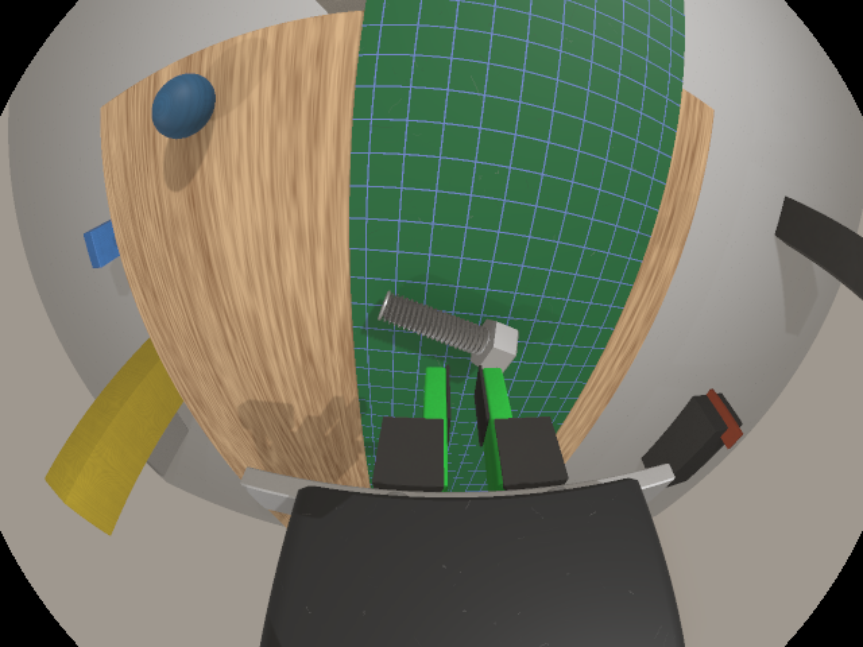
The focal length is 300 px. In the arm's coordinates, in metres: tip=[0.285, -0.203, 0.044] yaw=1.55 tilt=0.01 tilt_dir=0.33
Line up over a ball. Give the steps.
Ball: pixel (185, 108)
Spot straight below the gripper: (451, 271)
Offset right in the image ≈ -0.147 m
Offset up in the image ≈ 0.120 m
Image right, in the arm's axes = (cos(yaw), sin(yaw)) = (cos(1.55), sin(1.55)) = (0.021, 1.000)
Image up, in the arm's axes = (-sin(yaw), cos(yaw)) = (-1.000, 0.021)
Move = offset right × image right + offset up × image up = -0.147 × (0.021, 1.000) + 0.120 × (-1.000, 0.021) = (-0.123, -0.144) m
Target = tip + move = (0.285, -0.203) + (-0.123, -0.144) = (0.162, -0.347) m
Distance to move = √((-0.123)² + (-0.144)²) = 0.189 m
Lined up before moving (within 0.02 m)? 0.189 ≥ 0.02, so no
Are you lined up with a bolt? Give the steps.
Bolt: pixel (452, 330)
Spot straight below the gripper: (451, 271)
Offset right in the image ≈ 0.001 m
Offset up in the image ≈ -0.030 m
Image right, in the arm's axes = (cos(yaw), sin(yaw)) = (cos(1.55), sin(1.55)) = (0.021, 1.000)
Image up, in the arm's axes = (-sin(yaw), cos(yaw)) = (-1.000, 0.021)
Move = offset right × image right + offset up × image up = 0.001 × (0.021, 1.000) + (-0.030) × (-1.000, 0.021) = (0.030, 0.000) m
Target = tip + move = (0.285, -0.203) + (0.030, 0.000) = (0.315, -0.203) m
Distance to move = √(0.030² + 0.000²) = 0.030 m
Lined up (within 0.02 m)? 0.030 ≥ 0.02, so no
